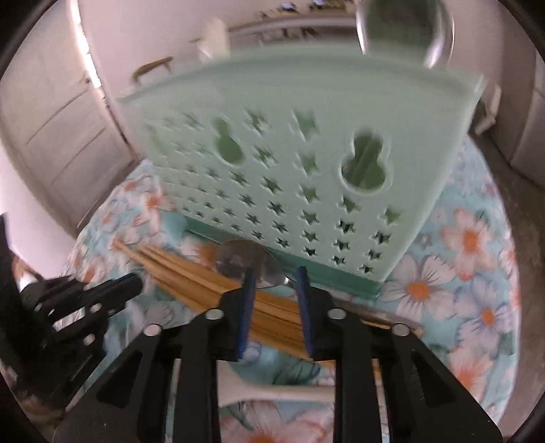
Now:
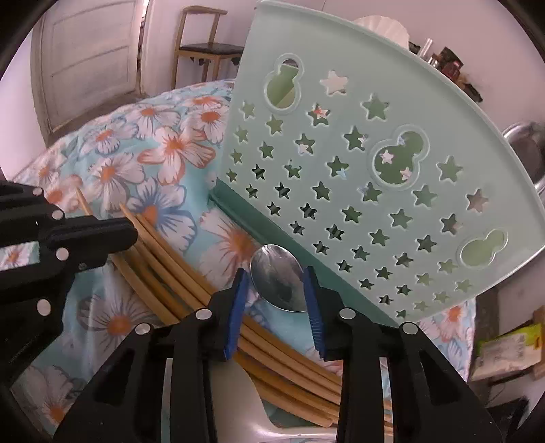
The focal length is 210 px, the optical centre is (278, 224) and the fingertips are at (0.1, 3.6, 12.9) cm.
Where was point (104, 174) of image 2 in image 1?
[115, 246]
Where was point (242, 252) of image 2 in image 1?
[209, 261]
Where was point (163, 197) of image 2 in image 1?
[155, 243]
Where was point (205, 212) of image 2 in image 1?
[180, 243]
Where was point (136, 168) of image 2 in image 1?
[133, 232]
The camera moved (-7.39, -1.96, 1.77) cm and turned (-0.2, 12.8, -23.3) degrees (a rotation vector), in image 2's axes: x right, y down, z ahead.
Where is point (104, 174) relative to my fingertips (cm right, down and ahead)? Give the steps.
Same point in image 1: (115, 246)
Lens distortion: too large to triangulate
Depth ≈ 12.1 cm
Right of the camera ≈ -13.9 cm
Down from the camera ≈ -4.0 cm
From the fingertips = (right, down, depth) − fingertips = (-13.9, -4.0, 12.1) − (0.1, 3.6, 12.9) = (-14.0, -7.6, -0.8) cm
Between the fingers? no
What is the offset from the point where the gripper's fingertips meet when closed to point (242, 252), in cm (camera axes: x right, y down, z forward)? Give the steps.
Same point in image 1: (209, 261)
Lens distortion: small
Corrected for the turn = (209, 261) rotated by (0.2, -12.8, 23.3) degrees = (143, 221)
Parallax in x = 143 − 242 = -99 px
Pixels from centre = 143 − 278 = -135 px
Depth = (focal length × move right − pixels from centre × move ahead) / parallax = (210 × (-7.39) − (-135) × 1.77) / (-99) = (-1551.9 − (-238.95)) / (-99) = -1312.95 / (-99) = 13.3 cm
Right of the camera = (x − centre x) × depth / focal length = (242 − 278) × 13.3 / 210 = -2.3 cm
Down from the camera = (y − centre y) × depth / focal length = (252 − 224) × 13.3 / 210 = 1.8 cm
From the fingertips = (right, down, depth) − fingertips = (-2.3, 1.8, 13.3) − (0.1, 3.6, 12.9) = (-2.4, -1.8, 0.4) cm
Between the fingers? maybe
